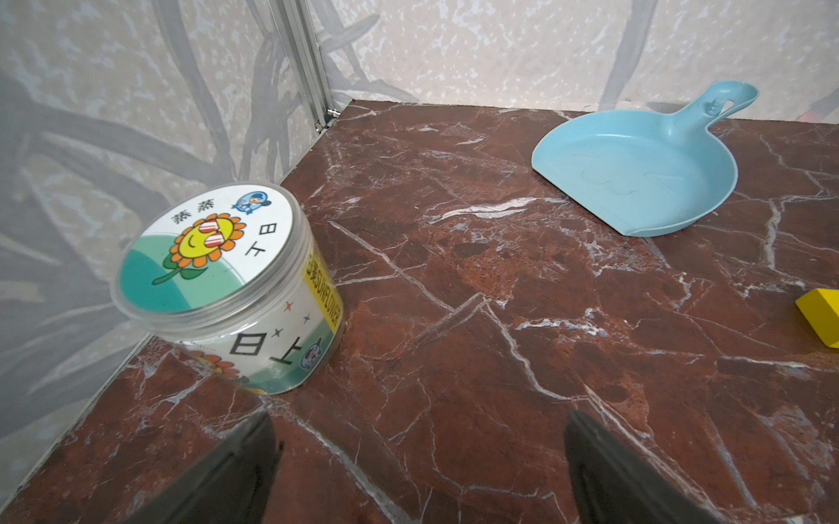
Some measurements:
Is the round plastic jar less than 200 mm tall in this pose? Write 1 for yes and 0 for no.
1
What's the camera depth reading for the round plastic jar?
124 mm from the camera.
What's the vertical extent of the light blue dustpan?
I'd say 40 mm.
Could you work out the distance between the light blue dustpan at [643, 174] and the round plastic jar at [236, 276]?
Approximately 333 mm.
